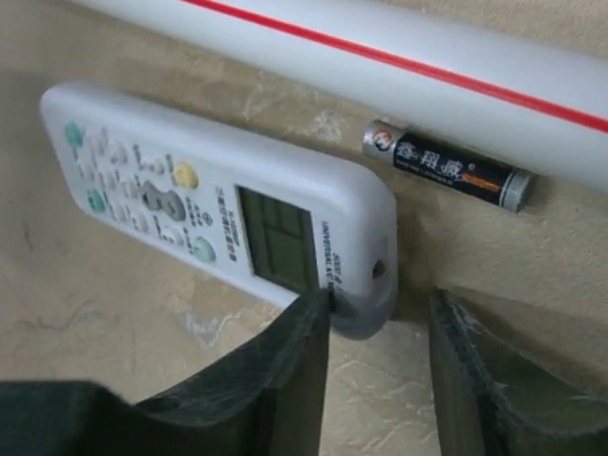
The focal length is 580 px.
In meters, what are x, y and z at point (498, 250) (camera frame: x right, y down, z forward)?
(0.048, 0.006, 0.139)

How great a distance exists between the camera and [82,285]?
25.4cm

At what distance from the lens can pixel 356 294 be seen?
142 millimetres

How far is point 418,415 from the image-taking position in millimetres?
158

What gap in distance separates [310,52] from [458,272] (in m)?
0.066

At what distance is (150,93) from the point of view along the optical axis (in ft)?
0.705

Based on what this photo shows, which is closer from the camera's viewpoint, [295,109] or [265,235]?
[265,235]

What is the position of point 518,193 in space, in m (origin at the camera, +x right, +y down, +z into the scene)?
(0.048, -0.008, 0.126)

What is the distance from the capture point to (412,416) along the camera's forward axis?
160mm

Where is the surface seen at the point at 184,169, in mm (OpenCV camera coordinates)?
(-32, -16, 163)

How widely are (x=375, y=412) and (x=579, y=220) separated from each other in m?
0.080

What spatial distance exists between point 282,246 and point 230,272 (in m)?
0.029

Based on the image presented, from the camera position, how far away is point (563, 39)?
12.4cm

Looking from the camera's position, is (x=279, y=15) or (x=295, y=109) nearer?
(x=279, y=15)

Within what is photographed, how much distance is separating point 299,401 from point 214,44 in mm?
114

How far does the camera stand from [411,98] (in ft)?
0.404

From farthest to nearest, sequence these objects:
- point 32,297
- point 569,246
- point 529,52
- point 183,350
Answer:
point 32,297
point 183,350
point 569,246
point 529,52

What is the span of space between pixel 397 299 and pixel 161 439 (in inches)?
4.85

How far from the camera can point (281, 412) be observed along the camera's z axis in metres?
0.071

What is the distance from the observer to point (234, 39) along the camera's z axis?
153mm

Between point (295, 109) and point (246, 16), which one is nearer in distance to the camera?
point (246, 16)

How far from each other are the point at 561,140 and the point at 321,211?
0.056m

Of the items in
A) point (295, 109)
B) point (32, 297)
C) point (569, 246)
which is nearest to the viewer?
point (569, 246)
